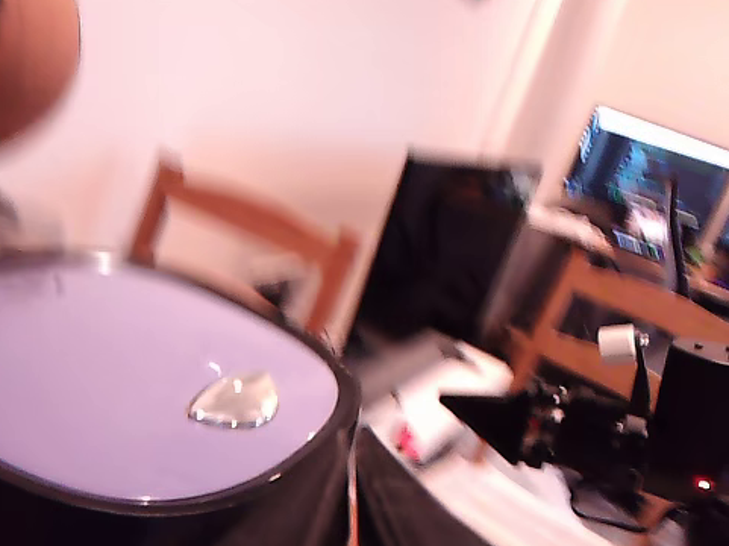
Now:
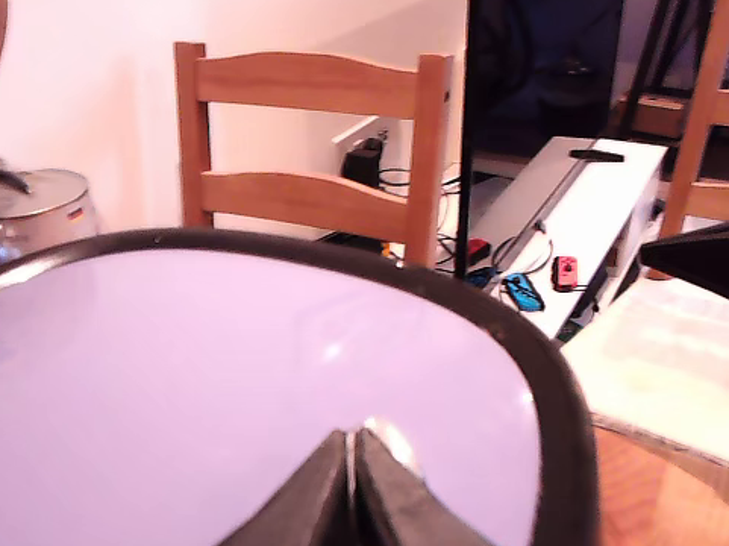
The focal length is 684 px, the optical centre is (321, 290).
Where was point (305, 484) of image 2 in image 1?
on the gripper
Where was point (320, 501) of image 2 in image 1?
on the gripper
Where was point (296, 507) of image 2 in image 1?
on the gripper
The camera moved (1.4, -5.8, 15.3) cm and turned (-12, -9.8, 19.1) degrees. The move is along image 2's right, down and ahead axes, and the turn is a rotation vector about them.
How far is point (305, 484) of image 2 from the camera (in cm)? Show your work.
Same point in image 1: it moves with the camera, so can't triangulate
Depth by eye ≈ 10.6 cm
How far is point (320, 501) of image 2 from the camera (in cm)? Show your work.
Same point in image 1: it moves with the camera, so can't triangulate
Depth by eye ≈ 10.0 cm
